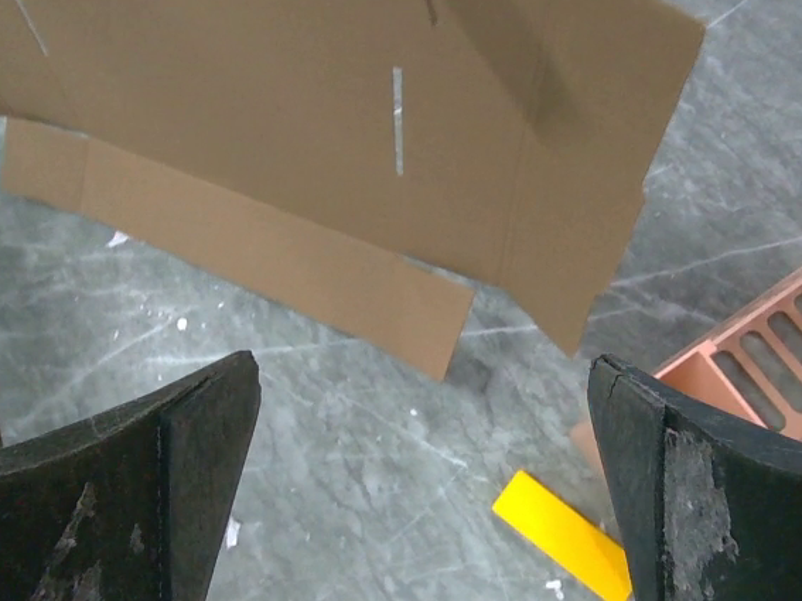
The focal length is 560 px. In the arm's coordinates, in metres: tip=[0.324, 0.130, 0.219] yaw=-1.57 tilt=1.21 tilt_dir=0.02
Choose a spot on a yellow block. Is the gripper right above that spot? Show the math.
Yellow block: pixel (526, 505)
Going straight down, the gripper lands at: (457, 433)
Gap right in the picture ~ 0.041 m
Gap up in the picture ~ -0.043 m
Picture right, in the arm's axes = (cos(yaw), sin(yaw)) = (cos(-1.57), sin(-1.57)) = (0.001, -1.000)
Picture up, in the arm's axes = (-sin(yaw), cos(yaw)) = (1.000, 0.001)
Move = gap right * picture right + gap up * picture up = 0.041 * (0.001, -1.000) + (-0.043) * (1.000, 0.001) = (-0.043, -0.041) m
Goal = tip + move = (0.324, 0.130) + (-0.043, -0.041) = (0.281, 0.089) m
Length of the move = sqrt((-0.043)**2 + (-0.041)**2) = 0.059 m
Lined up (within 0.02 m)? 0.059 >= 0.02, so no
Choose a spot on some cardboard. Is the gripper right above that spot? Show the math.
Cardboard: pixel (238, 82)
Going straight down, the gripper lands at: (457, 433)
Gap right in the picture ~ -0.112 m
Gap up in the picture ~ 0.169 m
Picture right, in the arm's axes = (cos(yaw), sin(yaw)) = (cos(-1.57), sin(-1.57)) = (0.001, -1.000)
Picture up, in the arm's axes = (-sin(yaw), cos(yaw)) = (1.000, 0.001)
Move = gap right * picture right + gap up * picture up = -0.112 * (0.001, -1.000) + 0.169 * (1.000, 0.001) = (0.169, 0.112) m
Goal = tip + move = (0.324, 0.130) + (0.169, 0.112) = (0.493, 0.242) m
Length of the move = sqrt(0.169**2 + 0.112**2) = 0.203 m
Lined up (within 0.02 m)? 0.203 >= 0.02, so no
